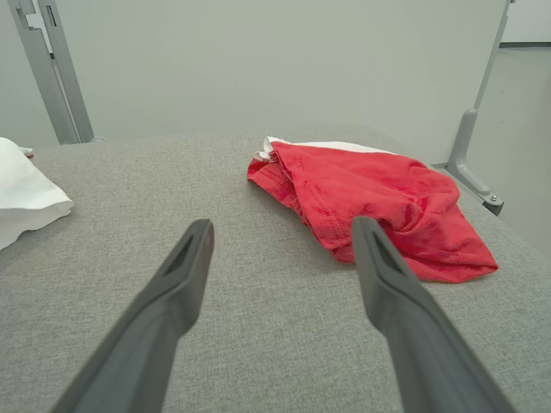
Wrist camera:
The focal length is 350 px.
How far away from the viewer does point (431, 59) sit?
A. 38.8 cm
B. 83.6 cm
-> B
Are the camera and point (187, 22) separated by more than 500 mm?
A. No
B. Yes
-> B
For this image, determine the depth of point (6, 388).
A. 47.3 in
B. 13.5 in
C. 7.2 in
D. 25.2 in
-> C
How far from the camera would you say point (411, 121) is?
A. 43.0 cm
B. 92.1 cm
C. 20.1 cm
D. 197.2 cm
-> B
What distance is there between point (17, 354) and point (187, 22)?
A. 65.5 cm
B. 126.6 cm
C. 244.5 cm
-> A
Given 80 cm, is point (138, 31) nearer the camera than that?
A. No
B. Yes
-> B
